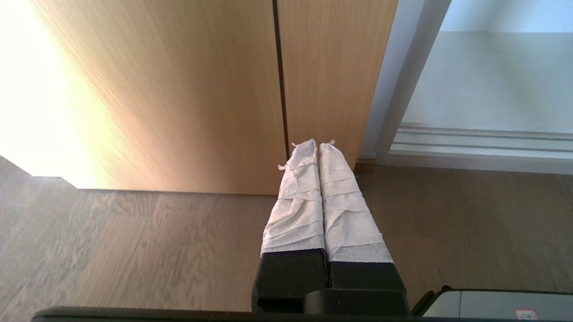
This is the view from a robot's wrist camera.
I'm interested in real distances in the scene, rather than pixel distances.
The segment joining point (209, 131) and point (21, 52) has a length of 317 millimetres.
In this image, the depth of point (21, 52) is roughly 458 millimetres.
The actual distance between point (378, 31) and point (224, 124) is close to 324 millimetres.
